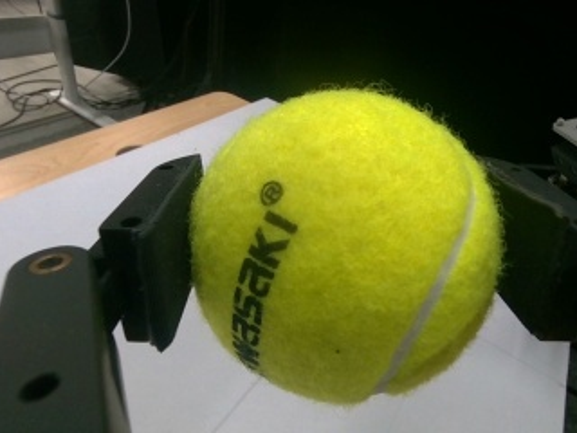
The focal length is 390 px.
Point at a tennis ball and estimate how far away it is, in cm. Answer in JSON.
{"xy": [345, 222], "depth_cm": 6.9}
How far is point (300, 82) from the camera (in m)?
1.478
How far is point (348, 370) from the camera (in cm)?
7.5
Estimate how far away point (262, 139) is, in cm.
7.8
